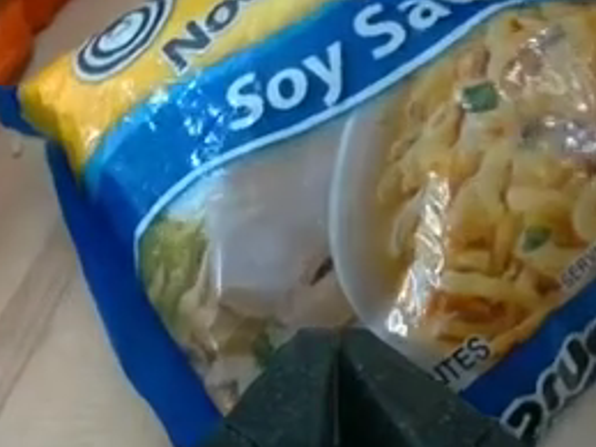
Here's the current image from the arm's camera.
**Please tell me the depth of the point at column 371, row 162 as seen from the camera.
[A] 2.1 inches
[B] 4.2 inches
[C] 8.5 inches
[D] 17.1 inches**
B

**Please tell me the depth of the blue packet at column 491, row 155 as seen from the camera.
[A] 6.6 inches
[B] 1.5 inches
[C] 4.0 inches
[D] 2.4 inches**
C

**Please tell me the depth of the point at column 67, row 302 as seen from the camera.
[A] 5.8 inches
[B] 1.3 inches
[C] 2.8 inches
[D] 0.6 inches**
A

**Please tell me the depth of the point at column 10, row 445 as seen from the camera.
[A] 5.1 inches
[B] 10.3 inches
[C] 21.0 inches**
A

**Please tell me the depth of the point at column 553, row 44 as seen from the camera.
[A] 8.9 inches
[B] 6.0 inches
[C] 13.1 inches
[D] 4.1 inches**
D

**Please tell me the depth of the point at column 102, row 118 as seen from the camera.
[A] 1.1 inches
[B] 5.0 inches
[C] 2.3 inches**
B

